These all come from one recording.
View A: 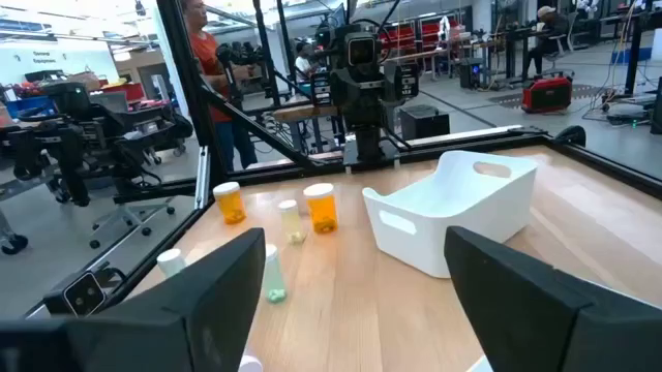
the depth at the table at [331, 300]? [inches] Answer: 14.5 in
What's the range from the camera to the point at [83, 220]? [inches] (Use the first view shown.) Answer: 122.2 in
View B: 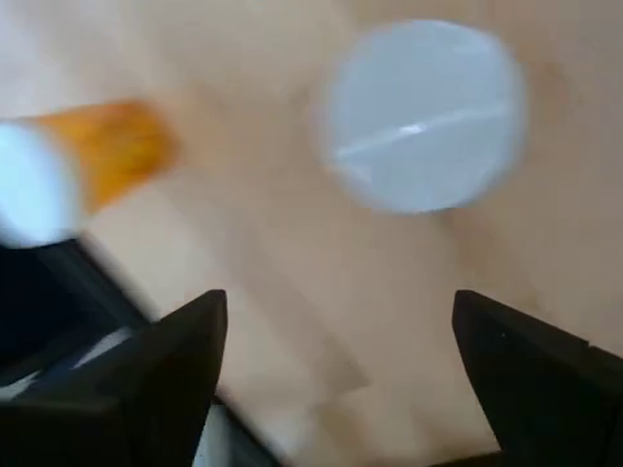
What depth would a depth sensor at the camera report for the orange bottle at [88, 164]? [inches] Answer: 5.6 in
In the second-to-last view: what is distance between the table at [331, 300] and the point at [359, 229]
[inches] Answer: 6.1 in
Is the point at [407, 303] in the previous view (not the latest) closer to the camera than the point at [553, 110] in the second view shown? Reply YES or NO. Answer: NO
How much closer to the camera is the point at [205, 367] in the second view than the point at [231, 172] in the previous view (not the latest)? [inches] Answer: 28.6 in
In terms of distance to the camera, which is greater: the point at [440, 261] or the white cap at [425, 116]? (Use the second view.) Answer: the point at [440, 261]
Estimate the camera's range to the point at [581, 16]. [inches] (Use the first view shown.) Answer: 183.9 in
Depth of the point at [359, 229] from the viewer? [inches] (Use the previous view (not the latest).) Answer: 19.9 in
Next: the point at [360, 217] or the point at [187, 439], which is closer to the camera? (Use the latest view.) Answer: the point at [187, 439]
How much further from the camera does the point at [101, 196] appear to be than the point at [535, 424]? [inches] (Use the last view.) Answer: 2.9 in
